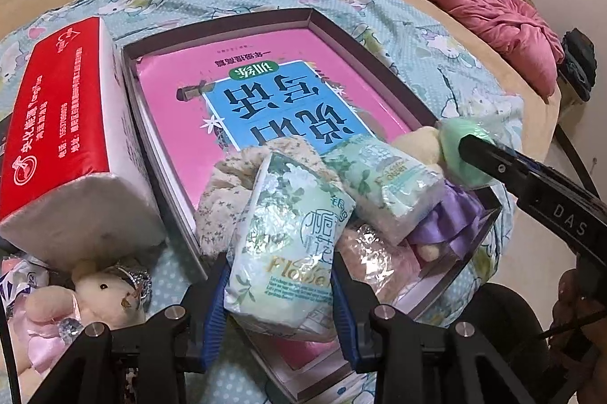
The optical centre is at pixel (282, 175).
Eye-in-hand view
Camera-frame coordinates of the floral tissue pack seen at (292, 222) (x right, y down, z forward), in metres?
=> [0.004, 0.013, 0.107]
